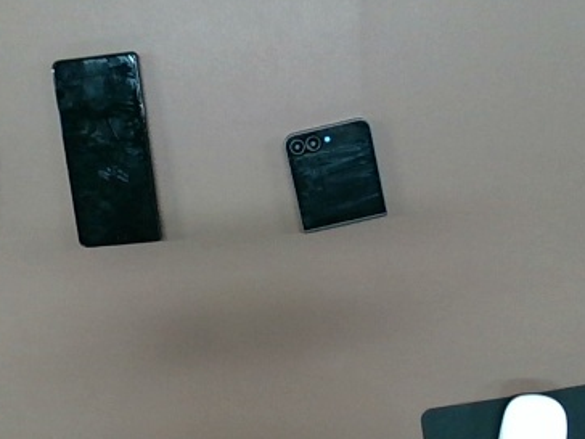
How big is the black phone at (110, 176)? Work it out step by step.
Real size ≈ 15.5 cm
Opposite edges: (95, 57), (119, 244)
Size in pixels = √((119 − 95)² + (244 − 57)²) = 189 px
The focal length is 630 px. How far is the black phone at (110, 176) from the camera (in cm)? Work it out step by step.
Depth = focal length × real size / size in pixels = 630 × 15.5 / 189 = 51.7 cm
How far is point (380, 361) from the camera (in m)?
0.568
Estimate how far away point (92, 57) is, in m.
0.500
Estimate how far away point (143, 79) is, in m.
0.509
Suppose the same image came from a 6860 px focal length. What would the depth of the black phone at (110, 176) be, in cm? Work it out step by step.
Depth = focal length × real size / size in pixels = 6860 × 15.5 / 189 = 562.6 cm
